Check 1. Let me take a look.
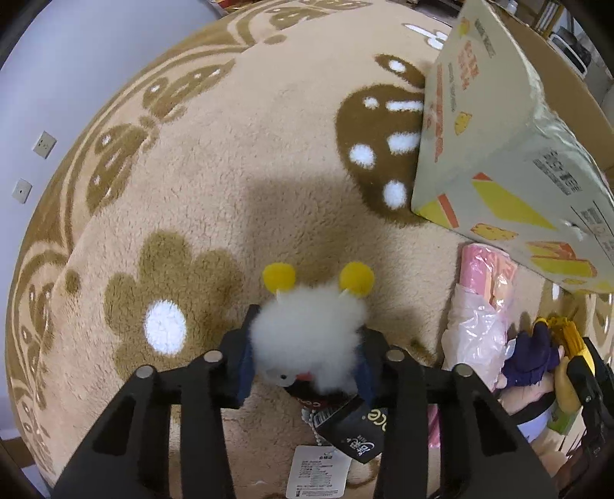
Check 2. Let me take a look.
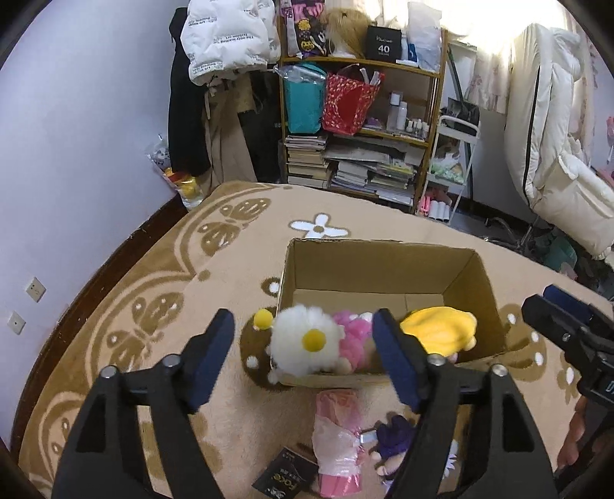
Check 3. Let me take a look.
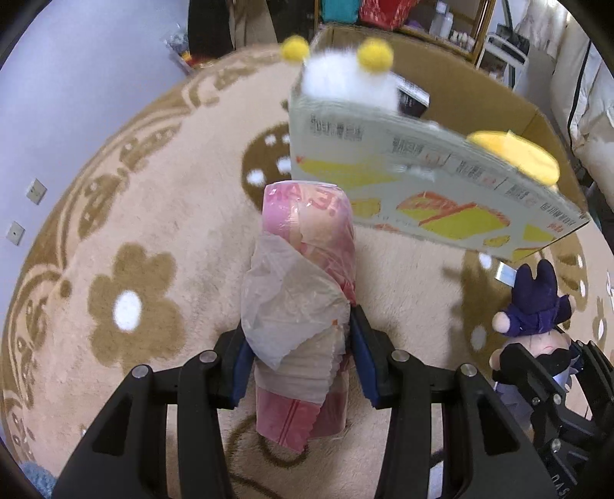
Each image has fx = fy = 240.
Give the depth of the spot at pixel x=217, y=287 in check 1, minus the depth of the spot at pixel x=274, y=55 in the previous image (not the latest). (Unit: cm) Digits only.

-57.1

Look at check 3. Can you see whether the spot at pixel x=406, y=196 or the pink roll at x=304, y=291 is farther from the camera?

spot at pixel x=406, y=196

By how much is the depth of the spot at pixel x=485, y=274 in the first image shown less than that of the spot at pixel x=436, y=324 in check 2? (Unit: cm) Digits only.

8.2

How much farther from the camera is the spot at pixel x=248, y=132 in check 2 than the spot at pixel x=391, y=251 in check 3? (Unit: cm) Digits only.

87.3

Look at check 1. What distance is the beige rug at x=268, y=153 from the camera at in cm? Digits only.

14.4

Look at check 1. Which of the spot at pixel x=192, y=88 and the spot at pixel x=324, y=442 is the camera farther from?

spot at pixel x=192, y=88

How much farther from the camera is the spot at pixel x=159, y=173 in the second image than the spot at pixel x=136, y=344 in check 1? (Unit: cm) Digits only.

90.8

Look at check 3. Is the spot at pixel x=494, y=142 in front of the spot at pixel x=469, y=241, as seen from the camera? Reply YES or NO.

YES.

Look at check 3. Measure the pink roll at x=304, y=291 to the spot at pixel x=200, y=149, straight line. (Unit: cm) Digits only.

20.9

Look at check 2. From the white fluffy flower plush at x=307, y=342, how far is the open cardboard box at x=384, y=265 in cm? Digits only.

17.5

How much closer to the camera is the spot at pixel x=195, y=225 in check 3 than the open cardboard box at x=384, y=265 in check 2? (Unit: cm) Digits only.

9.8

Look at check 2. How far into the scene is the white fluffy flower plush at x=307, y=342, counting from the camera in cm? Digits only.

14.8

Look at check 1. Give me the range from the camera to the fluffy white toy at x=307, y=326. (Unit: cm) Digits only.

9.4

